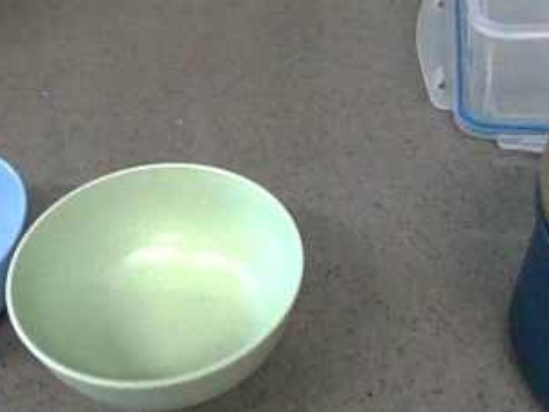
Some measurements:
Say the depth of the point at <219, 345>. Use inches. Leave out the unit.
13.8

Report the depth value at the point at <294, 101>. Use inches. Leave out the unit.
19.8

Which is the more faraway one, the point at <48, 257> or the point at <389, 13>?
point at <389, 13>

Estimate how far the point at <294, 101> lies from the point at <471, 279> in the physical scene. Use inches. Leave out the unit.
7.2

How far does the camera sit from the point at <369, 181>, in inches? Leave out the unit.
17.3

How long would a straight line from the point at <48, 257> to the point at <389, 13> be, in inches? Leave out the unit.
13.6

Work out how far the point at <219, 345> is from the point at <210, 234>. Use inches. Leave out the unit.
2.3

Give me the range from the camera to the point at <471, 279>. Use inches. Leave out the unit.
15.0

